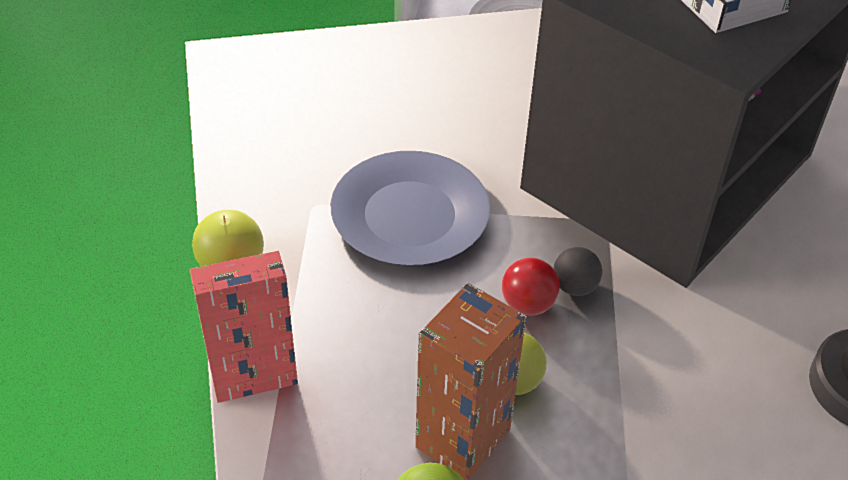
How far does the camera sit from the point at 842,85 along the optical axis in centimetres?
157.9

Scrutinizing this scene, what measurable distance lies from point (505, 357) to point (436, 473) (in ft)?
0.430

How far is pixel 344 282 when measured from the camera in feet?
4.295

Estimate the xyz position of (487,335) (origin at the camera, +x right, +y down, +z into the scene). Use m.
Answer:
(0.058, 0.088, 1.013)

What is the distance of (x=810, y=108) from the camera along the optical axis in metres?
1.420

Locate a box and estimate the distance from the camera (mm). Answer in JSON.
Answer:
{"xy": [467, 379], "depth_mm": 1009}

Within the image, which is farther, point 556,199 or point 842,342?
point 556,199

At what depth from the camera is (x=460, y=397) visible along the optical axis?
3.401 feet

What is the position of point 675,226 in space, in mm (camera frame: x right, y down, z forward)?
(289, -16, 1268)

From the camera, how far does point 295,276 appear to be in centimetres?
131.4

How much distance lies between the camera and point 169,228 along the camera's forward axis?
2.515m

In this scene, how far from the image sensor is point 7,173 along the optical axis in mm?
2624

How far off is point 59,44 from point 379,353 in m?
2.062

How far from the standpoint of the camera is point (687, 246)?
1273 mm

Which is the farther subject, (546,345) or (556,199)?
(556,199)

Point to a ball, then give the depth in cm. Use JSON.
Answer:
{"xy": [578, 271], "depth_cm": 126.2}

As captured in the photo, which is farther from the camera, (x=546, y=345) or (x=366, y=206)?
(x=366, y=206)

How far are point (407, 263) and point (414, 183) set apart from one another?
0.496ft

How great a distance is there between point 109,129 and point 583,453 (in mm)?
1908
